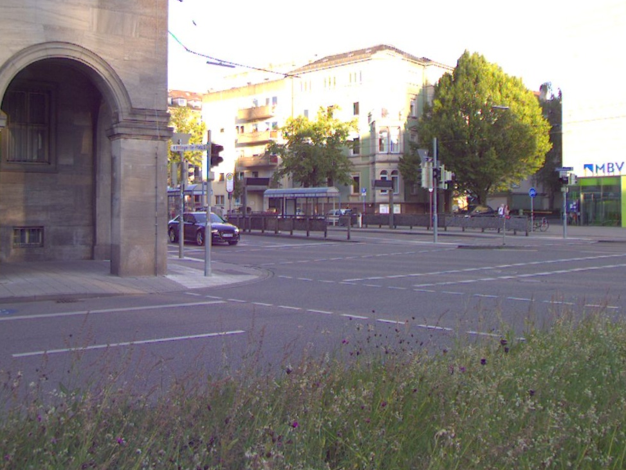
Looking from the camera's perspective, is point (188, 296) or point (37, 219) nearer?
point (188, 296)

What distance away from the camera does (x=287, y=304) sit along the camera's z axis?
425 inches

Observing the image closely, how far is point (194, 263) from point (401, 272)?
5.37m

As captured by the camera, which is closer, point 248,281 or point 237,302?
point 237,302

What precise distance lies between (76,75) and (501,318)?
42.6 ft

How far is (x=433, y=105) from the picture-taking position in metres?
59.3

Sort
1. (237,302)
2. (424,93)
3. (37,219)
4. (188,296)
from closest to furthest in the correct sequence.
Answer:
(237,302)
(188,296)
(37,219)
(424,93)

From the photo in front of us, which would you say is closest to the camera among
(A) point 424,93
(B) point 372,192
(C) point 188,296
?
(C) point 188,296

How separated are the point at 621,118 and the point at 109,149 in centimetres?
5149

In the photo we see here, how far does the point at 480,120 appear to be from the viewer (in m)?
56.1

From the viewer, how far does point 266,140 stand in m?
74.0

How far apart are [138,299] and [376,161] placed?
177 feet

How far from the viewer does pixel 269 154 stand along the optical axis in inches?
2848

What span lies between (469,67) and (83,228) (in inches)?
1912

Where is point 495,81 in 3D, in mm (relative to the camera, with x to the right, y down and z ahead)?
(16393, -13495, 59525)

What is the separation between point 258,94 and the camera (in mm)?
74190

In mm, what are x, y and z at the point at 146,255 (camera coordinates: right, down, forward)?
(-3965, 469, 14718)

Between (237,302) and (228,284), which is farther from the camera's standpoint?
(228,284)

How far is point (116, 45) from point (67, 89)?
11.4ft

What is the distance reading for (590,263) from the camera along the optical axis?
58.6 ft

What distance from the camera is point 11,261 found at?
50.2 ft

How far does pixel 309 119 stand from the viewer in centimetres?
6161

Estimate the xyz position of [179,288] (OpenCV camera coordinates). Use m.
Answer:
(-2.77, 1.06, 12.94)
